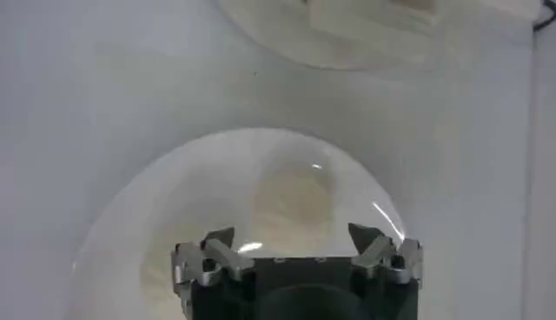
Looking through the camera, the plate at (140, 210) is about 9 inches away.
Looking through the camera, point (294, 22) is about 11 inches away.
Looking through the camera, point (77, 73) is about 10 inches away.
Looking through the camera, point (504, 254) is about 14 inches away.
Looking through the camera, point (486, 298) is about 13 inches away.
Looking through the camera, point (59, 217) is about 9 inches away.
